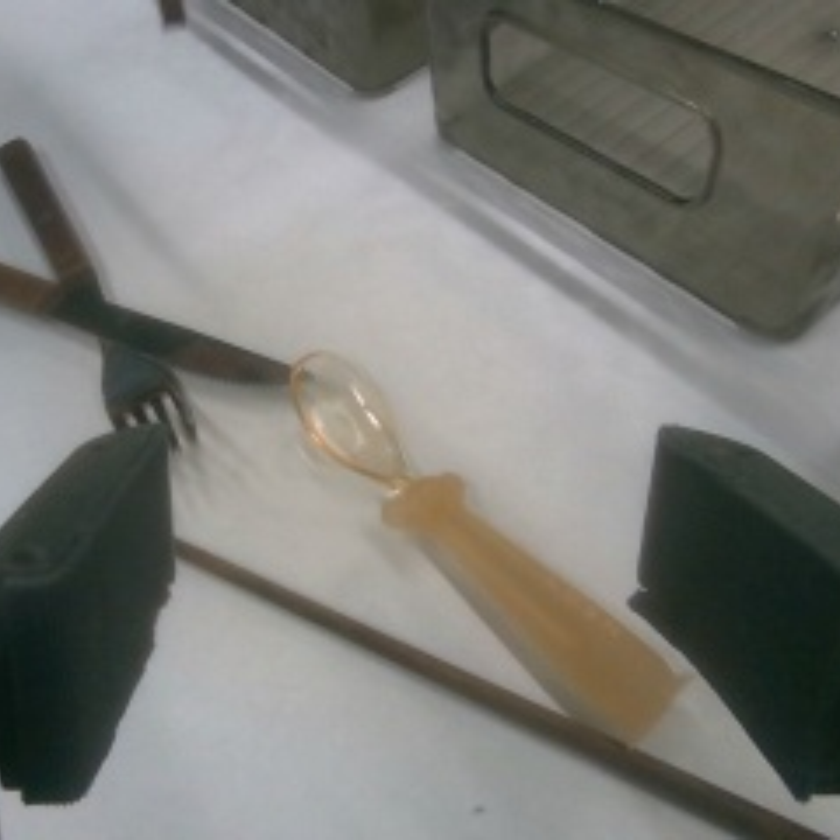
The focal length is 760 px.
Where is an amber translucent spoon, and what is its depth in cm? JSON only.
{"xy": [593, 666], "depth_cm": 17.3}
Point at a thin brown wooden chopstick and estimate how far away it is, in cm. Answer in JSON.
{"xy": [670, 782], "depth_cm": 16.1}
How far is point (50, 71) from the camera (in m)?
0.37
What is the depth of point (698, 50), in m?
0.17
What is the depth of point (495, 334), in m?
0.23
